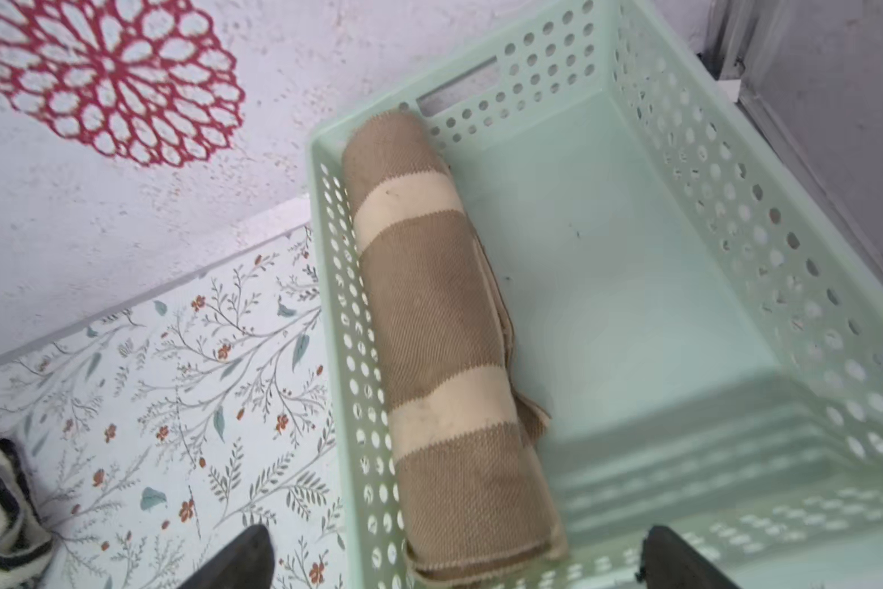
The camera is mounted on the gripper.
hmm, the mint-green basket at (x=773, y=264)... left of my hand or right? right
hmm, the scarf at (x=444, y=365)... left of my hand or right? left
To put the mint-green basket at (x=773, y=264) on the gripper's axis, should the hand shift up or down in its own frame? up
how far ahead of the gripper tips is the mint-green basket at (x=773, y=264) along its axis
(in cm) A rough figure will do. 13 cm
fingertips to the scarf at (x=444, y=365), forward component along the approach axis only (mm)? 127 mm
